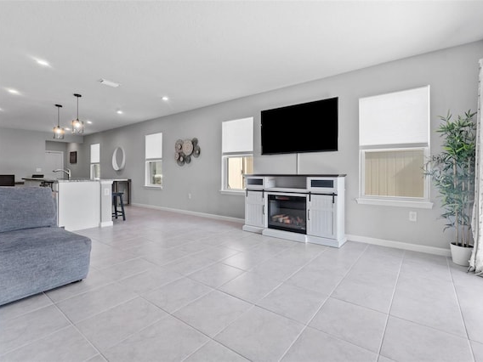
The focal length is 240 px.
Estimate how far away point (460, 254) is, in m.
2.691
